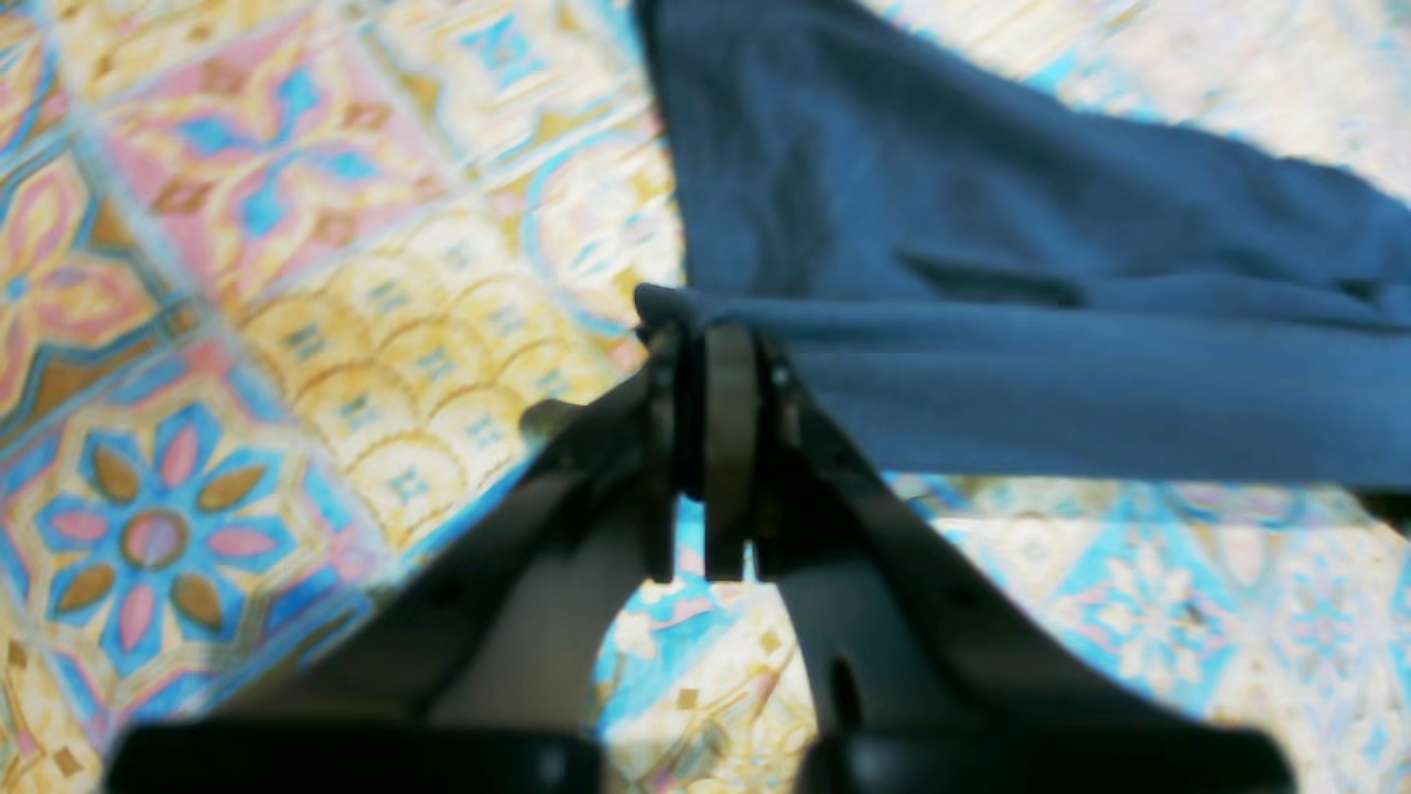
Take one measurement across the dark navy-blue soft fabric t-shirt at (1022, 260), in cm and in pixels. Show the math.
Actual span ≈ 18.0 cm
Edge pixels: (1015, 473), (1029, 89)
Span in the image = √((1029 - 1015)² + (473 - 89)²) = 384 px
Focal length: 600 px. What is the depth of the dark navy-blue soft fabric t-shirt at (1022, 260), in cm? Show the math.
Depth = focal length × actual span / span in the image = 600 × 18.0 / 384 = 28.1 cm
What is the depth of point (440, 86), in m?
0.222
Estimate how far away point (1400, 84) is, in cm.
46.0
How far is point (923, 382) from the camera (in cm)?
23.1
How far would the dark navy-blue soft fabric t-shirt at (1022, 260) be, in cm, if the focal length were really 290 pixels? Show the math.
Depth = focal length × actual span / span in the image = 290 × 18.0 / 384 = 13.6 cm
